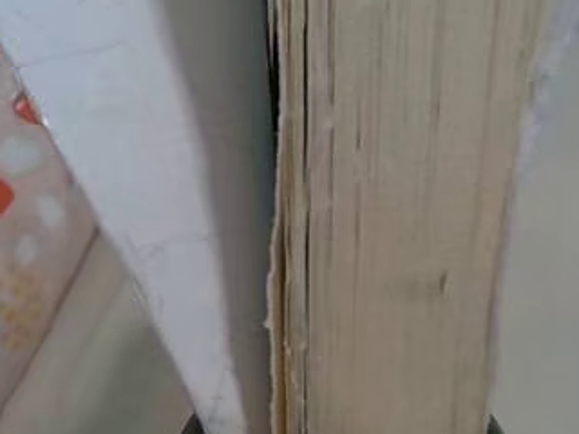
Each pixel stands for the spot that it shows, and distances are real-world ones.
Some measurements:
[request] Distance between the spot at 143,185 and the spot at 0,355 please
[reply] 377 mm
[request] What's the depth to the spot at 455,214?
[reply] 62 mm
[request] How much greater is the camera distance to the spot at 18,402 than to the spot at 230,308?
[reply] 358 mm
[request] what is distance of the spot at 143,185 to the camera
[reply] 66 mm
[request] Measure the spot at 18,402 to the spot at 317,344, straight line.
[reply] 409 mm
